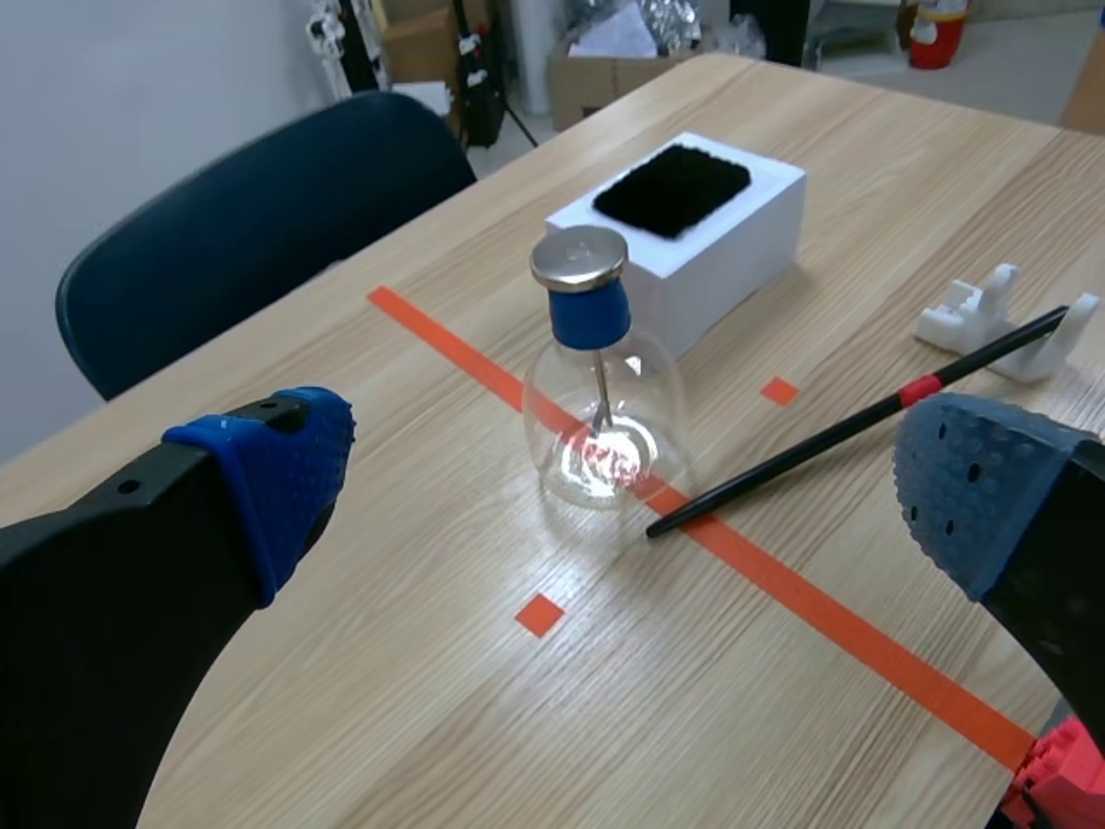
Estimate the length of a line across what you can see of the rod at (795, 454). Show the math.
Actual size: about 29.4 cm
Edge pixels: (646, 534), (1066, 312)
Size in pixels = sqrt((1066 - 646)^2 + (534 - 312)^2) = 475 px
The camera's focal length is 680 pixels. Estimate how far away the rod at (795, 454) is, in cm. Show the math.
Distance = focal length * actual size / size in pixels = 680 * 29.4 / 475 = 42.1 cm
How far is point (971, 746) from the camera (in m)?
0.301
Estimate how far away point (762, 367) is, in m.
0.471
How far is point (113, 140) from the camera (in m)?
1.170
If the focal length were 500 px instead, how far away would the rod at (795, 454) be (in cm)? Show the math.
Distance = focal length * actual size / size in pixels = 500 * 29.4 / 475 = 30.9 cm
